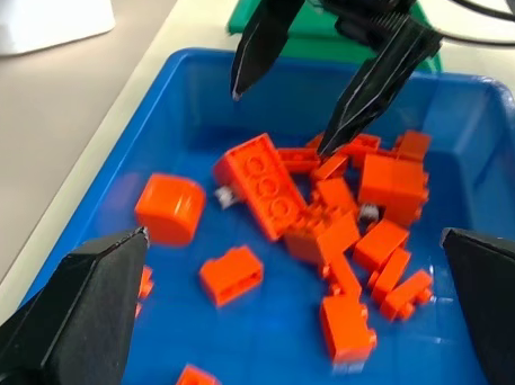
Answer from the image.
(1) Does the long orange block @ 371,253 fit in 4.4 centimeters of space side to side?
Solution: yes
